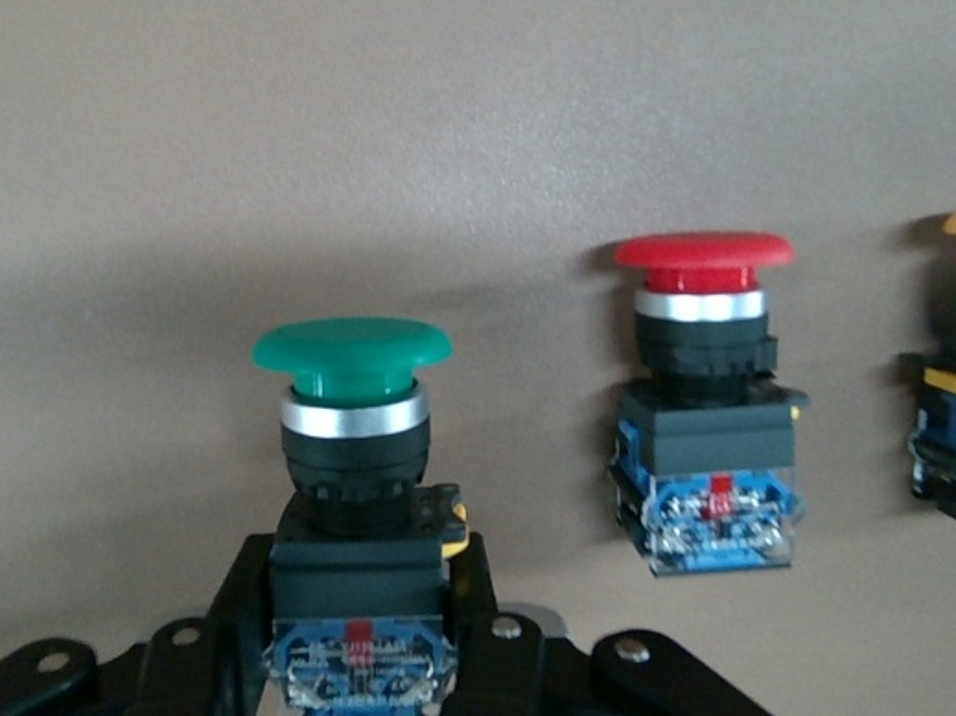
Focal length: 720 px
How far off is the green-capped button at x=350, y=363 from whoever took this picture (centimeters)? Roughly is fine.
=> 13 cm
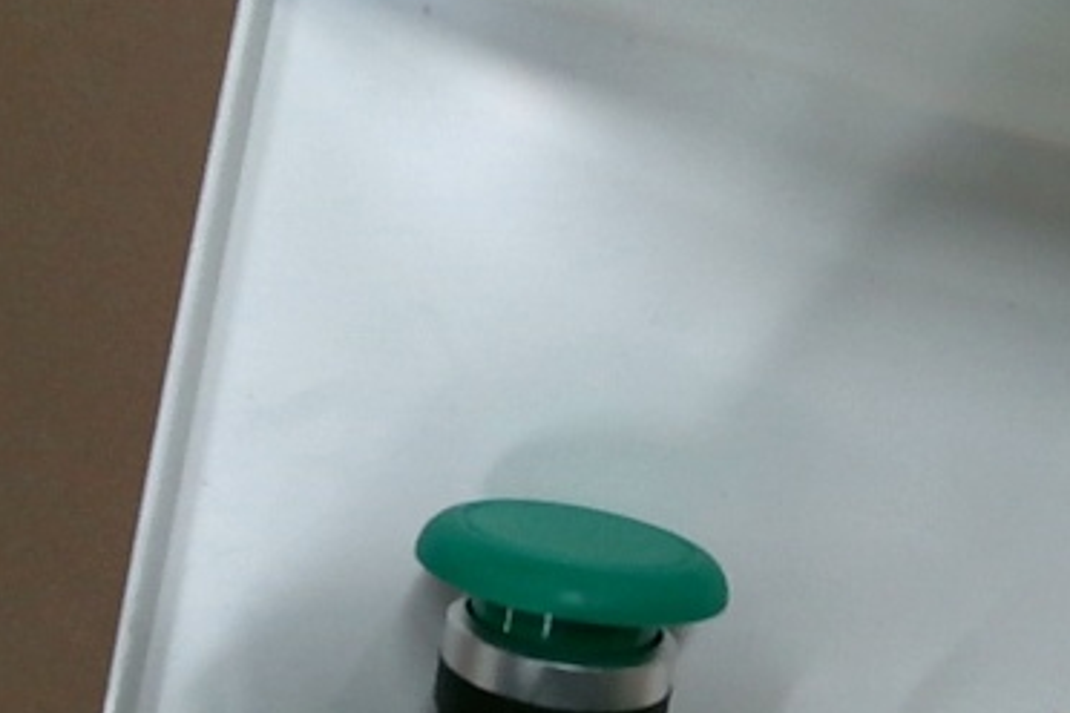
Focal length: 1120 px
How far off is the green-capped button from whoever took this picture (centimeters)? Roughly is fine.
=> 13 cm
